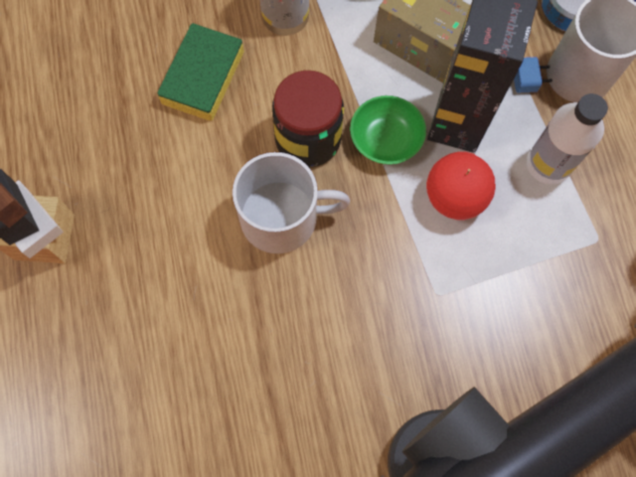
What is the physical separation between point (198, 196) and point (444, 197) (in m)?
0.29

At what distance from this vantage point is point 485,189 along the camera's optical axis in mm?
804

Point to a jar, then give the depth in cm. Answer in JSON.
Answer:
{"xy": [308, 117], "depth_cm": 78.9}

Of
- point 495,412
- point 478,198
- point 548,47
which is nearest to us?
point 495,412

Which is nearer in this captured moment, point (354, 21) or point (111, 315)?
point (111, 315)

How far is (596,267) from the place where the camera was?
84.6 cm

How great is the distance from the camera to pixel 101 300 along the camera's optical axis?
828mm

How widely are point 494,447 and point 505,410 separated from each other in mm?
242

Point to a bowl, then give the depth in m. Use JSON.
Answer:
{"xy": [388, 129], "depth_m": 0.891}

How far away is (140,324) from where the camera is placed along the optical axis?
2.692ft

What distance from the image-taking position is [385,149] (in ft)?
2.90

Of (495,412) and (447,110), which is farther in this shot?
(447,110)

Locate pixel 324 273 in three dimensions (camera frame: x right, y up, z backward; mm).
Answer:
(7, -40, -840)

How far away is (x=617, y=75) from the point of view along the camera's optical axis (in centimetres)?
85.3

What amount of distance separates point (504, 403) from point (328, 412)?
19.1 centimetres

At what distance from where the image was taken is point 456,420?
570 mm

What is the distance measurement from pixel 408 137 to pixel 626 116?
272mm

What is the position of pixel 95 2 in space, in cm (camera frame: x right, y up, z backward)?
(-28.6, 30.4, -94.6)

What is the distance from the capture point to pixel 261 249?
84.6cm
